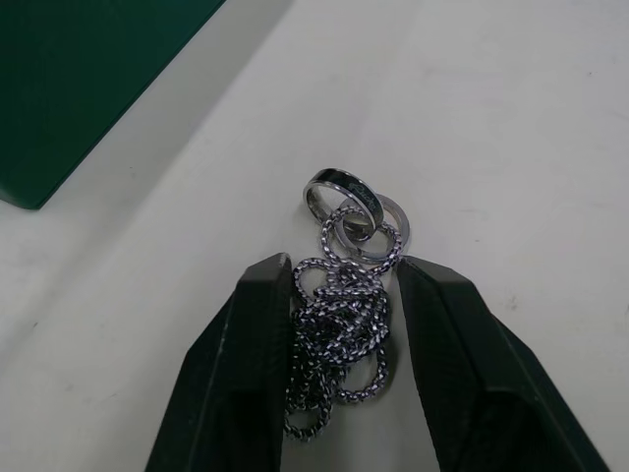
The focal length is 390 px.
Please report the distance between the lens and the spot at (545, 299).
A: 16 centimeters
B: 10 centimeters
B
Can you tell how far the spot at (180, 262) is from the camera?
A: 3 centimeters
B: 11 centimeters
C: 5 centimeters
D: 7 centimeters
B
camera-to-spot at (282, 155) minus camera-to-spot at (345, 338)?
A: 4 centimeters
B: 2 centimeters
A
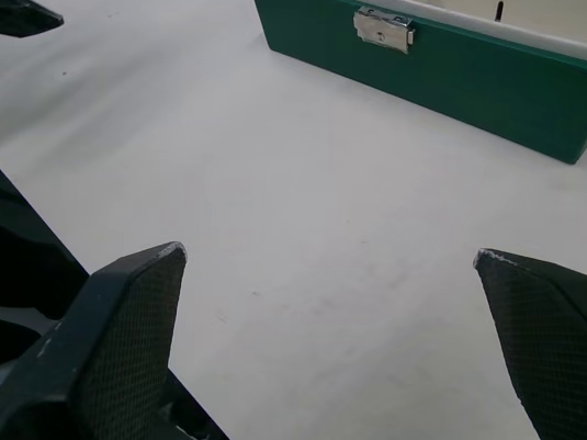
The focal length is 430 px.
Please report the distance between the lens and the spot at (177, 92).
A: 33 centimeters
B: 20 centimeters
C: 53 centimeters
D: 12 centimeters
A
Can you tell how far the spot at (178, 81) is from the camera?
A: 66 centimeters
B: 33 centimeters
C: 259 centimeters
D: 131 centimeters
B
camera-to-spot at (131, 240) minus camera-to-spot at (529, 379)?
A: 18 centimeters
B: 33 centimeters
A
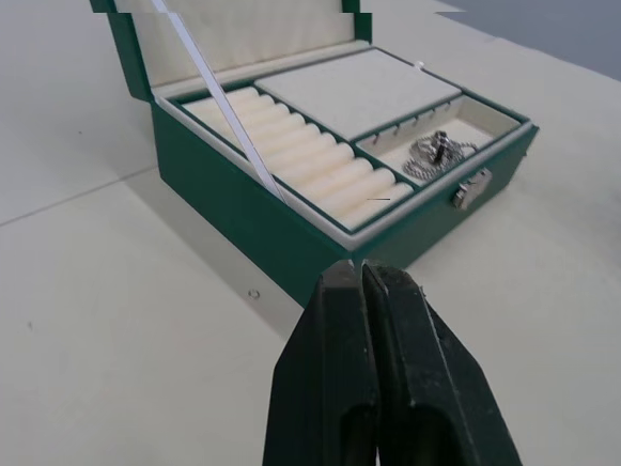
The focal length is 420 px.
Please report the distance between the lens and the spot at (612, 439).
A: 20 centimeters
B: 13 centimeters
A
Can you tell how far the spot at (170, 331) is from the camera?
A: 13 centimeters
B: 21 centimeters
B
